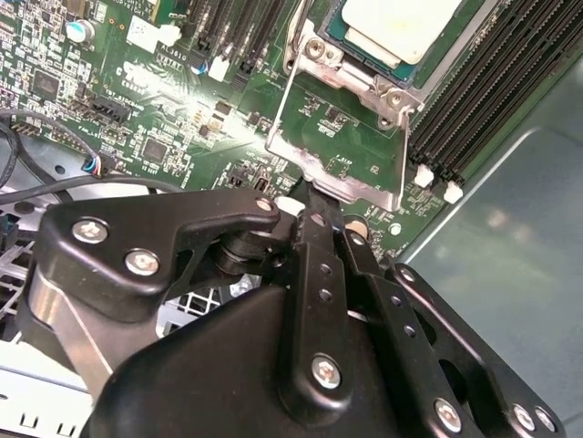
- I'd like the distance from the camera to the green motherboard near (182,119). I need it in millimetres. Format: JSON
- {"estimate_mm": 186}
- What is the true 3D distance from point (205,155) to the case wall near (510,255), in millimetres? Format: JSON
- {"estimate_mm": 162}
- Looking at this photo, would you say point (281,99) is nearer to the camera than point (395,377)? Format: JSON
- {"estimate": false}
- Next, the distance between the thin metal rod near (300,27) and the green motherboard near (182,119). I need it in millimetres. Format: JSON
- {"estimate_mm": 73}
- Measure how far point (324,289) and point (281,99) are from each other. I need it in millimetres. Format: JSON
- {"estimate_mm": 123}
- Check: the case wall near (510,255) nearer than 89 millimeters to camera? Format: JSON
- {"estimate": false}
- Depth to point (215,144), please. I need it in millimetres. Format: JSON
- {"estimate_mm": 194}
